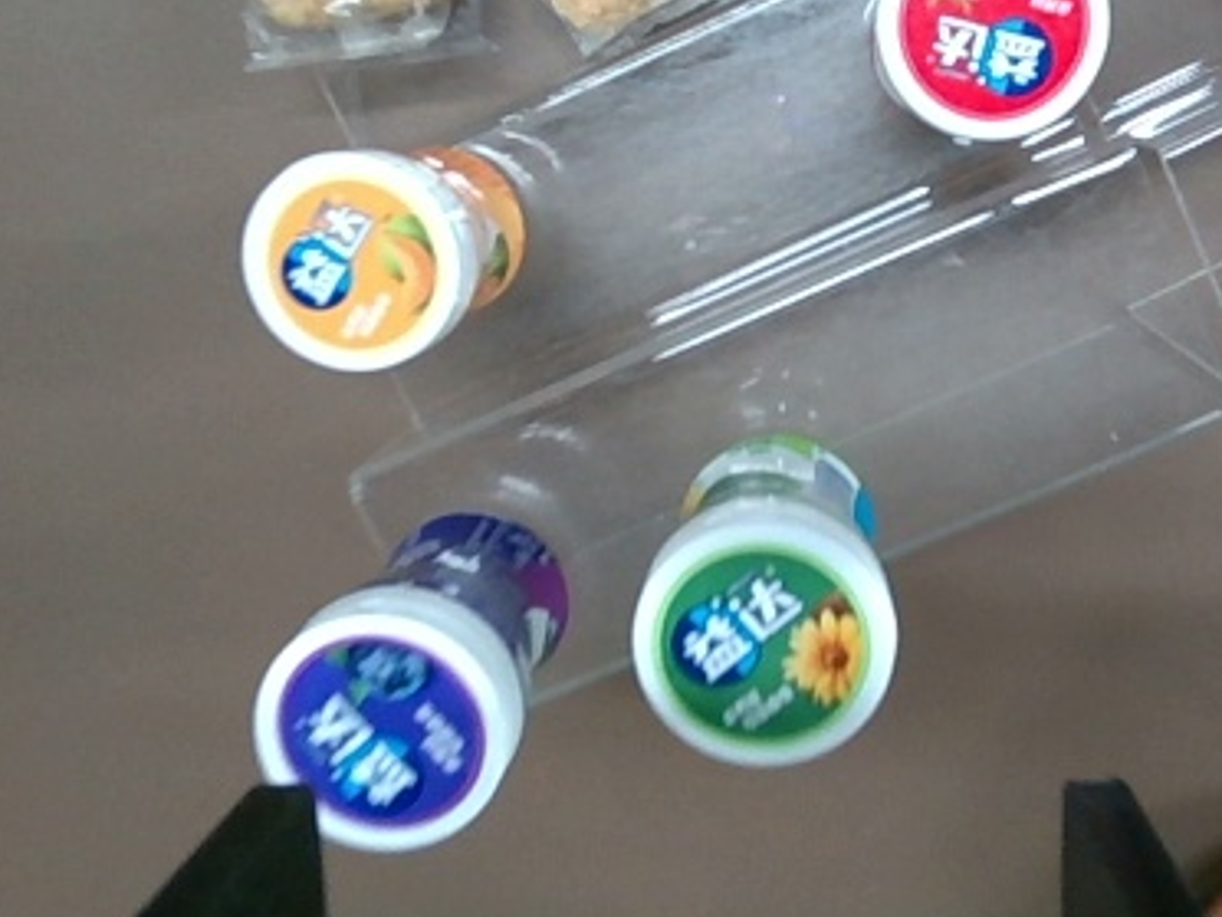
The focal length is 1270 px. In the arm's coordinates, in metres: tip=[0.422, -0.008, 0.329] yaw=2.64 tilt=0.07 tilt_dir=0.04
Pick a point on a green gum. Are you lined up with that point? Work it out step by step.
Green gum: at (763, 629)
Where the gripper would land: (769, 533)
Offset right in the image: about -0.001 m
Offset up in the image: about -0.020 m
Image right, in the arm's axes = (cos(yaw), sin(yaw)) = (cos(2.64), sin(2.64)) = (-0.877, 0.481)
Image up, in the arm's axes = (-sin(yaw), cos(yaw)) = (-0.481, -0.877)
Move = offset right * image right + offset up * image up = -0.001 * (-0.877, 0.481) + (-0.020) * (-0.481, -0.877) = (0.010, 0.017) m
Goal = tip + move = (0.422, -0.008) + (0.010, 0.017) = (0.432, 0.009) m
Distance to move = sqrt(0.010^2 + 0.017^2) = 0.01972 m
Lined up (within 0.02 m)? 0.01972 < 0.02, so yes
